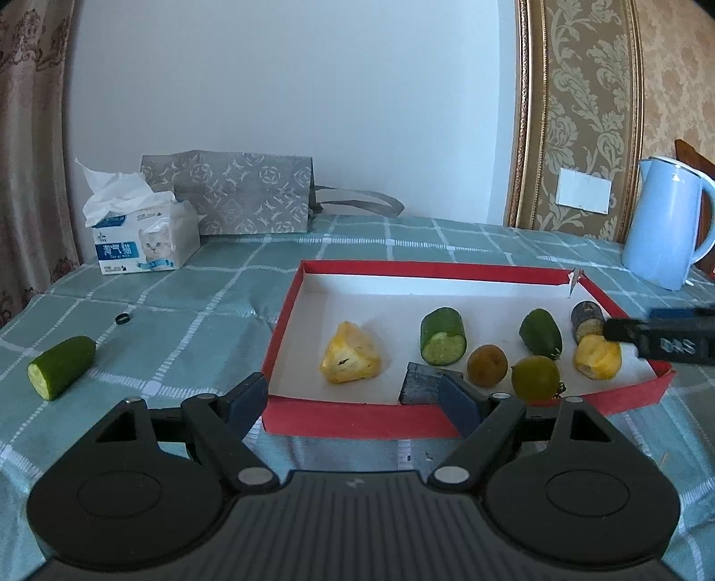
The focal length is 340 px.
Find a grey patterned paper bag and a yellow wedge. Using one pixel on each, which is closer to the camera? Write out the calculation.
Grey patterned paper bag: pixel (233, 196), depth ≈ 46.8 cm
Yellow wedge: pixel (351, 360), depth ≈ 20.8 cm
Depths: 20.8 < 46.8
Answer: yellow wedge
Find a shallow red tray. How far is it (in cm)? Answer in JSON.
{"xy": [358, 420], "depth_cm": 16.8}
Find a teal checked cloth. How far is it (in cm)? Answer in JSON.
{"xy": [224, 286], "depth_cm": 34.5}
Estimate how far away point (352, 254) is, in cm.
43.3
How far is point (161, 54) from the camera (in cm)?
58.6
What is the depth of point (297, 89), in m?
0.65
